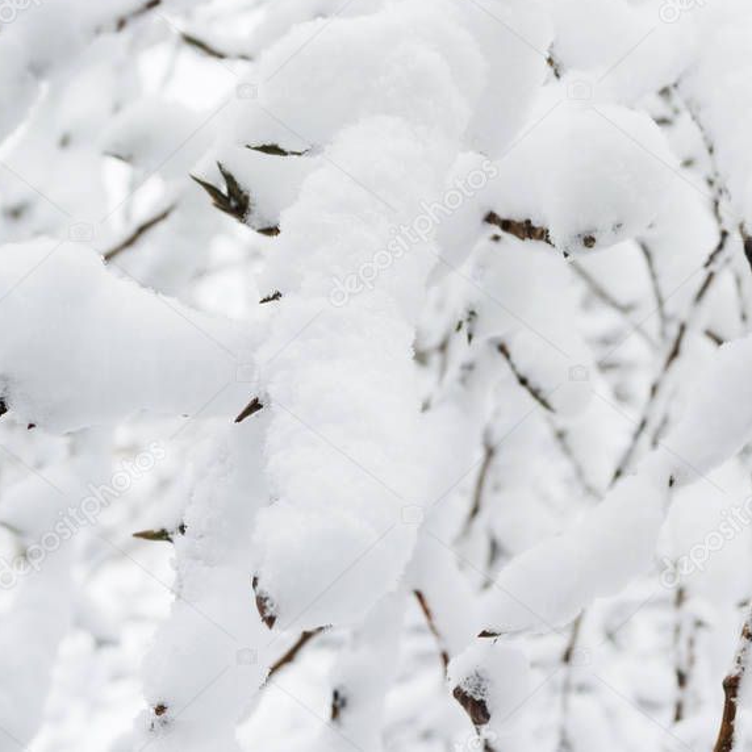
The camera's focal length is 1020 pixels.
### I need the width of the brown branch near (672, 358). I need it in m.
0.006 m or so.

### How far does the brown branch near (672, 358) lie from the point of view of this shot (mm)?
Approximately 490 mm.

